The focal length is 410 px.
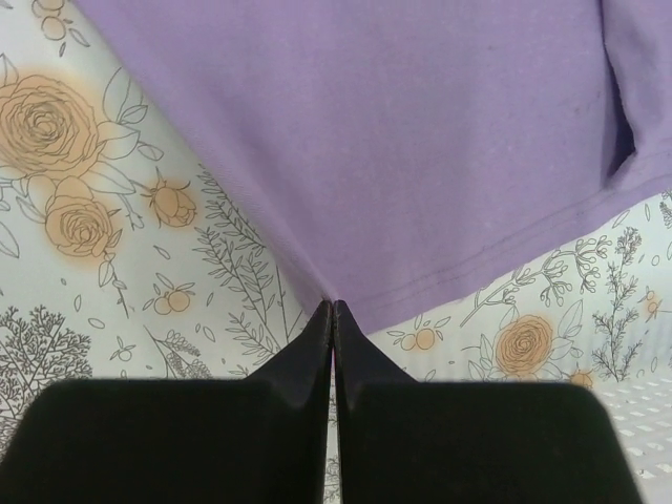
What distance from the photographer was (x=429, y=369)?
0.767 ft

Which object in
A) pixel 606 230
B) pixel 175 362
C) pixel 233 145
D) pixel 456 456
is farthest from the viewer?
pixel 606 230

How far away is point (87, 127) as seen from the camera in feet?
0.547

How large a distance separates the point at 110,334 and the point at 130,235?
4.8 cm

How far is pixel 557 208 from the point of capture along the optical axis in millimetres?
225

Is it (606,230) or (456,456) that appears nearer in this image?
(456,456)

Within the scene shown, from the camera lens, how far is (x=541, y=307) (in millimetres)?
240

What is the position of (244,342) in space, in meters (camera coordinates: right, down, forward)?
(-0.046, 0.043, 0.204)

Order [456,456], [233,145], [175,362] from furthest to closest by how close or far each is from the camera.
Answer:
1. [175,362]
2. [233,145]
3. [456,456]

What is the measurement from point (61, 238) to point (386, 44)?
0.166m

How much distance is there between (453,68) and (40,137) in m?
0.181

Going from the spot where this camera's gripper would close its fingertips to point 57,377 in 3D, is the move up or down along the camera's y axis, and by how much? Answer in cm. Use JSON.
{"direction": "down", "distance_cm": 3.7}

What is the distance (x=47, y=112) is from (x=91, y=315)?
0.087 metres

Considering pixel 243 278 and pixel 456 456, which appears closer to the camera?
pixel 456 456

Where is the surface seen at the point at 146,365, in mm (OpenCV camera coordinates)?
(-91, 53, 197)

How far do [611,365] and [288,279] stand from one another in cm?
22.0

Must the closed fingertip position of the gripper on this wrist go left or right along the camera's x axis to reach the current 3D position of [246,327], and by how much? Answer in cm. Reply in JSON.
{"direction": "left", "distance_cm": 4.3}

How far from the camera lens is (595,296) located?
24.8cm

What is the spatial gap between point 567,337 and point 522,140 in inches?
4.93

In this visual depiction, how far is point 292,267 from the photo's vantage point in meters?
0.196

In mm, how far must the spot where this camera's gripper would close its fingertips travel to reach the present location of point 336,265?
55

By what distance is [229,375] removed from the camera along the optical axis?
0.207 m

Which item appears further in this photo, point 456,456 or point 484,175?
point 484,175

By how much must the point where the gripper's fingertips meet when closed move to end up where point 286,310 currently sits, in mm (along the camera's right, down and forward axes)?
(-24, 7, 56)

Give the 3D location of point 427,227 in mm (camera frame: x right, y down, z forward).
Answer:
(46, -15, 210)

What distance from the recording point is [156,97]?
0.545ft

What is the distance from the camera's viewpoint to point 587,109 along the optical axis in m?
0.214
